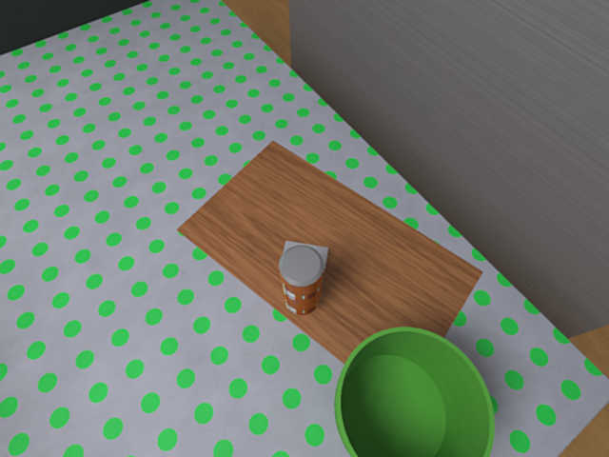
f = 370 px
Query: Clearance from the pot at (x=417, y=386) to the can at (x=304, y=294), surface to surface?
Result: 8.4 cm
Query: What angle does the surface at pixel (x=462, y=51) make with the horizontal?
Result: 90°
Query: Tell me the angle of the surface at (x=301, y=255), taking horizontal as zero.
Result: 0°
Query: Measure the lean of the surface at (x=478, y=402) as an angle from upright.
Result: 2°
